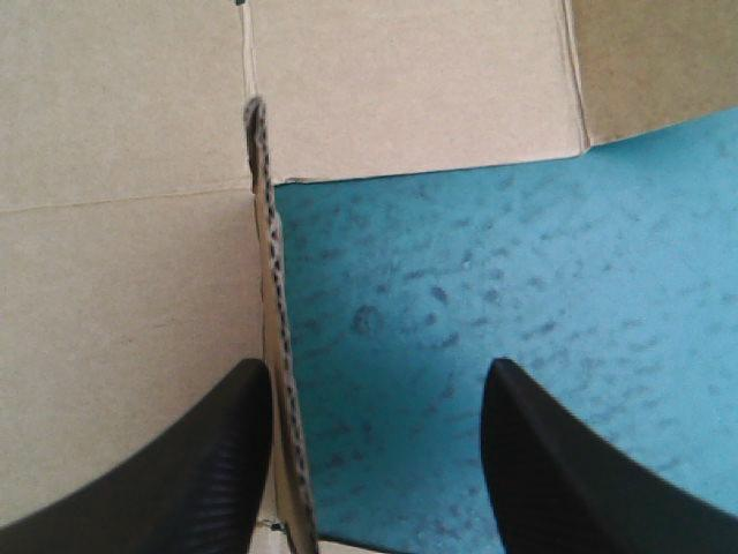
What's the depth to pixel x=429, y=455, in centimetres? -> 17.3 cm
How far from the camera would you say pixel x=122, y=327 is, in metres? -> 0.177 m
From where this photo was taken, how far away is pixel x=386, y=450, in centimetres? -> 17.3 cm
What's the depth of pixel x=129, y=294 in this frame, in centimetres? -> 17.8 cm
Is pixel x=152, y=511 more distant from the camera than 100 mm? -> no
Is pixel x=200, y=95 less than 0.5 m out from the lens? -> yes
